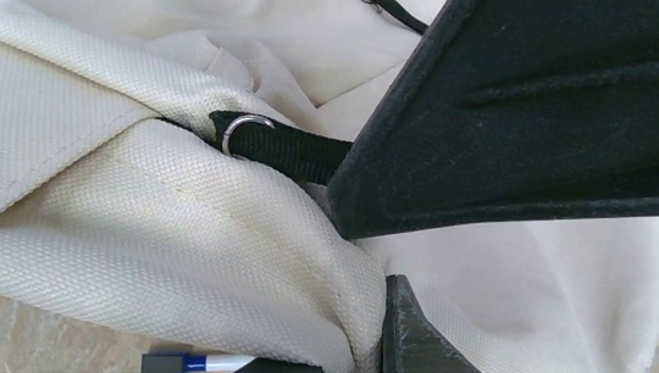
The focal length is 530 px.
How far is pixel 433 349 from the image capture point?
0.293 ft

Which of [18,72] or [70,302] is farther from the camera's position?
[18,72]

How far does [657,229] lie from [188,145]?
24.5cm

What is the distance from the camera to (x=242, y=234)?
0.349 ft

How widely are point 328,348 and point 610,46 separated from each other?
70 mm

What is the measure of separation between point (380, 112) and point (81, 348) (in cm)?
27.2

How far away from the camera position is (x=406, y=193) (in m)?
0.100

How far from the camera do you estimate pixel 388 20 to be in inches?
11.70

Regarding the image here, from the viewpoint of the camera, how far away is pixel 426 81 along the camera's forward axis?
9.1cm

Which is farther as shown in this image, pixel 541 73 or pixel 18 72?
pixel 18 72

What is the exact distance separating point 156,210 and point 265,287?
2.7 cm

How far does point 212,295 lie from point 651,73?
0.263 feet

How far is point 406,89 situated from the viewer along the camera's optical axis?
0.092m

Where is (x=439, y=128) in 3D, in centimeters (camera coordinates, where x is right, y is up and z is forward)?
(2.0, 1.1, 9.4)

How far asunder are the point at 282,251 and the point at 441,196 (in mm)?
33

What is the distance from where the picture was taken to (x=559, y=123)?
0.286 feet

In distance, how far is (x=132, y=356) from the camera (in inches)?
11.99

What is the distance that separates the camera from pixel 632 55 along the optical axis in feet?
0.260

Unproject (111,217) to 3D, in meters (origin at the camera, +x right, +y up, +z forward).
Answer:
(-0.041, -0.006, 0.108)

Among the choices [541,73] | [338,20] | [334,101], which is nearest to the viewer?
[541,73]

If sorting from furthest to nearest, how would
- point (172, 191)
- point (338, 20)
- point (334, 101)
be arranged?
point (338, 20) → point (334, 101) → point (172, 191)

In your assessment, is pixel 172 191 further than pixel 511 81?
Yes

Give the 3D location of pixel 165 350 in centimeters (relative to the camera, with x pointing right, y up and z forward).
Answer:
(-9.0, -9.1, 30.4)
